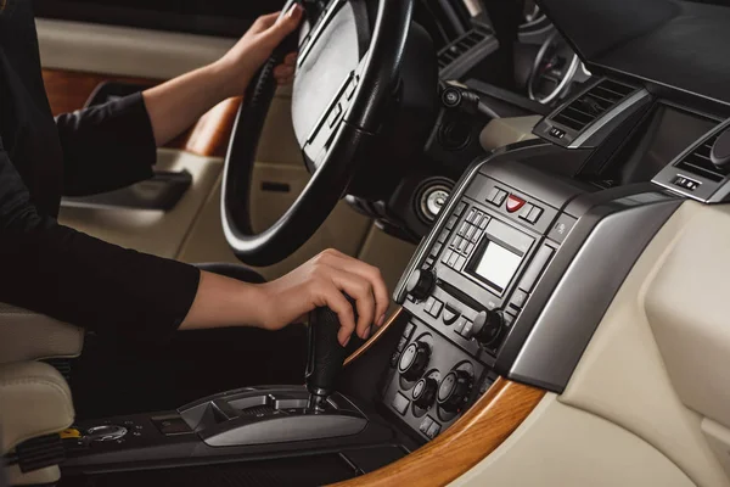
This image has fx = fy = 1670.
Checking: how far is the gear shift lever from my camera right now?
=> 168 centimetres
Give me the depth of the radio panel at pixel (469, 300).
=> 167 centimetres
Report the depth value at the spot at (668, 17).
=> 181 centimetres
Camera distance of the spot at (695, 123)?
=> 170 centimetres
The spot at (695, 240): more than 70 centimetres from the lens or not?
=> Yes
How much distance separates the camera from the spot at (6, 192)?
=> 154 centimetres
